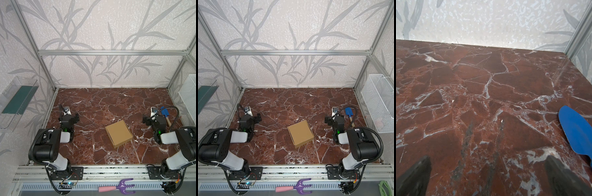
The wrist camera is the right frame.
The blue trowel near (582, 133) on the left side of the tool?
no

